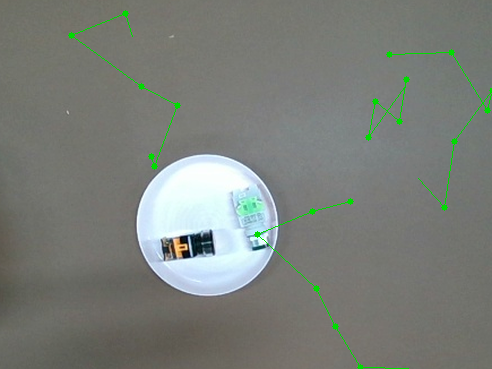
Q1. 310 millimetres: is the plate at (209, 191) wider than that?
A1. nope

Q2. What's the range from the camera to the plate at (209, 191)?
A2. 580 millimetres

